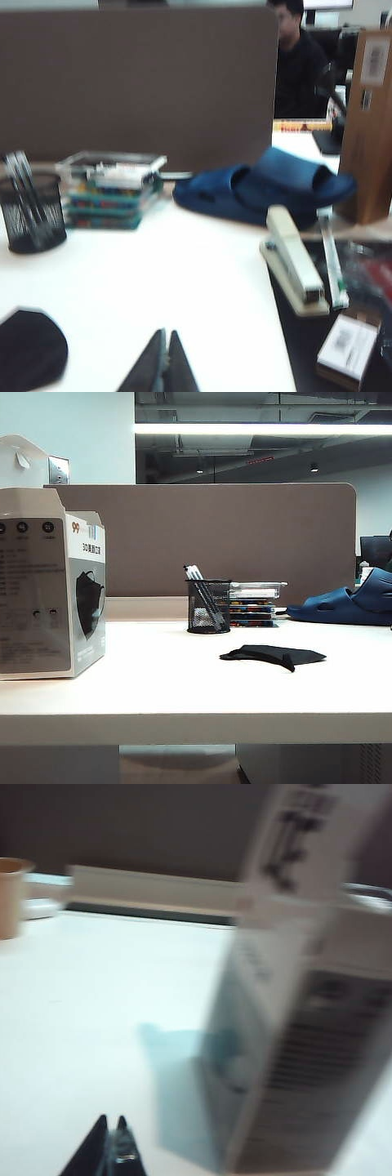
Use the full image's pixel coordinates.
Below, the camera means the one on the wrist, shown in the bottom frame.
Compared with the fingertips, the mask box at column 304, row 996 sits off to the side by 8.1 cm to the right.
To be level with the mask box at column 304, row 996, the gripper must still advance 8.3 cm.
